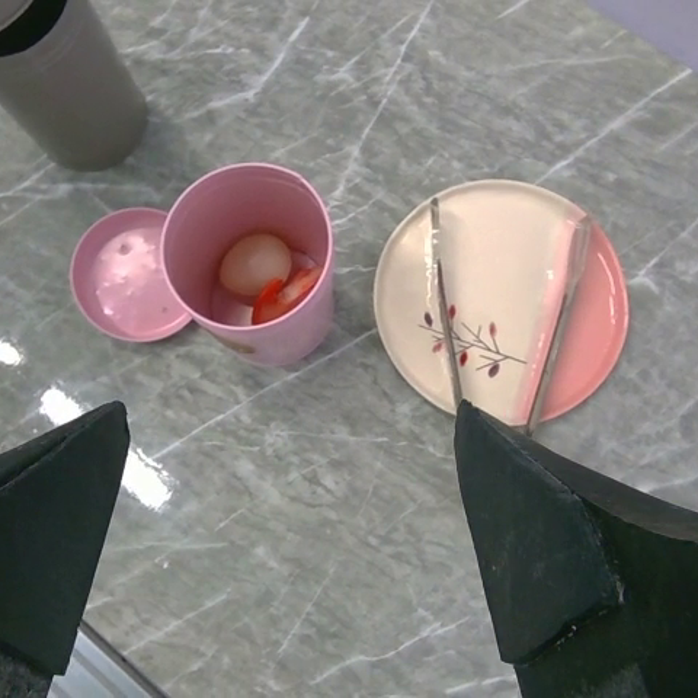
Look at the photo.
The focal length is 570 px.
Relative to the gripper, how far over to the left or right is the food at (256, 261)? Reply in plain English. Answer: For the food at (256, 261): 3.7 cm to the left.
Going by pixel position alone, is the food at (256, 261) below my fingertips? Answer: No.
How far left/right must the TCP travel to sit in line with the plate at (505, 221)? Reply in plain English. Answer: 17.3 cm to the right, approximately.
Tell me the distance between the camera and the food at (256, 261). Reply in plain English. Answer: I'd estimate 45.4 cm.
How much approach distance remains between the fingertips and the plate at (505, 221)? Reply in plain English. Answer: It's 31.6 cm.
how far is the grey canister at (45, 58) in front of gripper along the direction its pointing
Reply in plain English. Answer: 30.8 cm or so.
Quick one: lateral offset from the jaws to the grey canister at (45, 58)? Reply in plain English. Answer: Maybe 17.3 cm to the left.
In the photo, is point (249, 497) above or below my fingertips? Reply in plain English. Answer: In the photo, point (249, 497) is below the fingertips.
